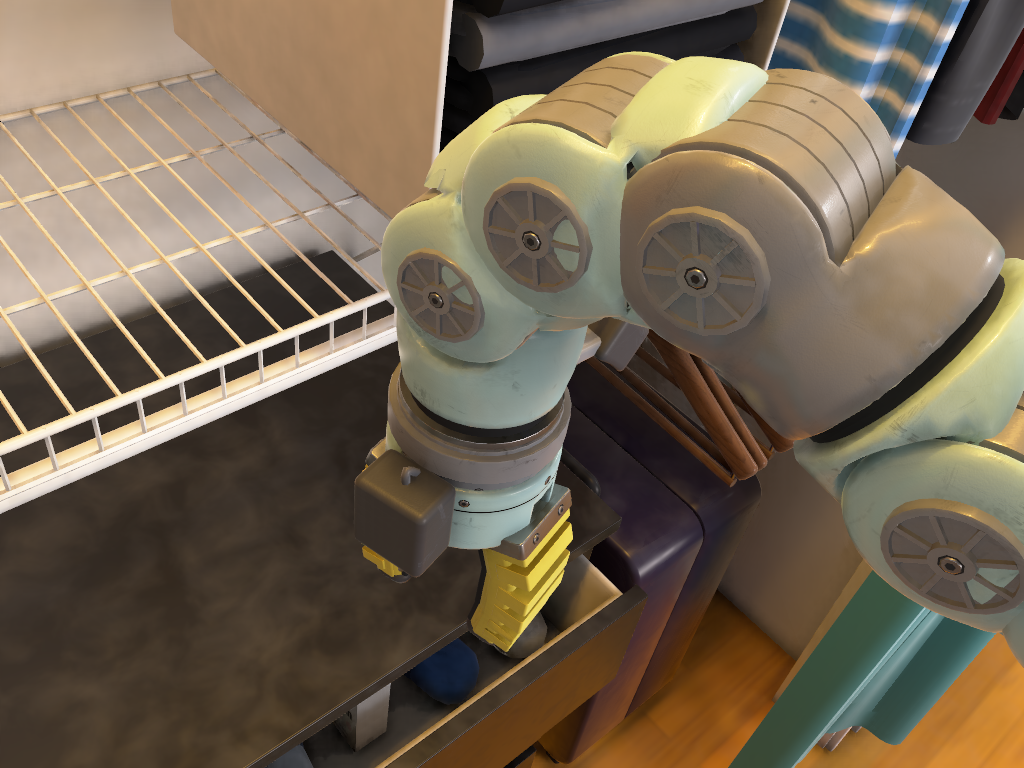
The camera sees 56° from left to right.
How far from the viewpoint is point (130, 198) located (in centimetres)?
91.0

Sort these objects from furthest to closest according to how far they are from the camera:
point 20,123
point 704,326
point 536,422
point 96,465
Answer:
point 20,123, point 96,465, point 536,422, point 704,326

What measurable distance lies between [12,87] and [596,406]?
0.73 meters

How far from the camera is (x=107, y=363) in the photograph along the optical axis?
0.92m

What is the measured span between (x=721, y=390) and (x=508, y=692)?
399 mm

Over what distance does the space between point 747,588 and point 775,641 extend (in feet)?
0.34

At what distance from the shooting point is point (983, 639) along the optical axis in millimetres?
1221

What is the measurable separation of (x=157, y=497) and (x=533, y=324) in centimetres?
62.6

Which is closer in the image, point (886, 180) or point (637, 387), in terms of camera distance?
point (886, 180)

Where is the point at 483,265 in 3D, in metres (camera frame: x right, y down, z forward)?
(-0.008, -0.035, 0.279)

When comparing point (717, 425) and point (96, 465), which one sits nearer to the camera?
point (96, 465)

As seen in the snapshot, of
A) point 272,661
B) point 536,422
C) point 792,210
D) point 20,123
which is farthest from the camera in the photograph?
point 20,123

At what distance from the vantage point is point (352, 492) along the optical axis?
85.1cm

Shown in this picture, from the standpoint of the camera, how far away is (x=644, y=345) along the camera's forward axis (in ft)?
5.29

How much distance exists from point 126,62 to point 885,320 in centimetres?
78.1

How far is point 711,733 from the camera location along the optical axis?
4.958ft

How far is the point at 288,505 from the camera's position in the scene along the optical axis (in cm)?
83.1

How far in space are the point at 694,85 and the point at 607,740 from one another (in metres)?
1.39

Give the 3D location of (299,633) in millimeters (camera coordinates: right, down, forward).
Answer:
(-165, 194, 744)

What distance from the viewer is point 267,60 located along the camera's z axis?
1.965 ft

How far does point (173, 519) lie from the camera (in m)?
0.81

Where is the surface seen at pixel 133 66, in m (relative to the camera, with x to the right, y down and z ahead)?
(-0.330, -0.277, 0.833)

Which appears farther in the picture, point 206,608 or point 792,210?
point 206,608
